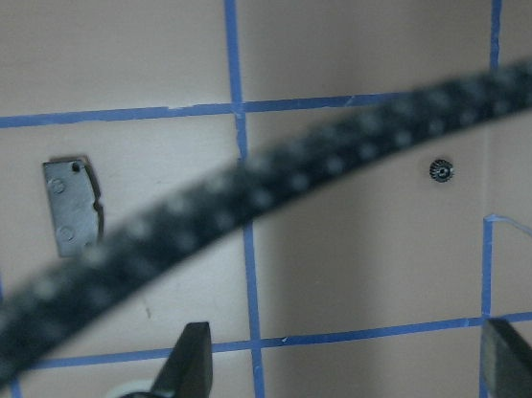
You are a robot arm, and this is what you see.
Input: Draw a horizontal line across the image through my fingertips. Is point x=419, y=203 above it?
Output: Yes
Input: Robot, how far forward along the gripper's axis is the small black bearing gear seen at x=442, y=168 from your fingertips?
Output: About 10.8 in
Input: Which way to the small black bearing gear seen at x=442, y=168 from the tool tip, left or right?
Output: Right
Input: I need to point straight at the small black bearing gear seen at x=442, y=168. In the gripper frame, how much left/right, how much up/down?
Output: 4.5 in to the right, 1.1 in up
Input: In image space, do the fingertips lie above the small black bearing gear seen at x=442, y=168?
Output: No
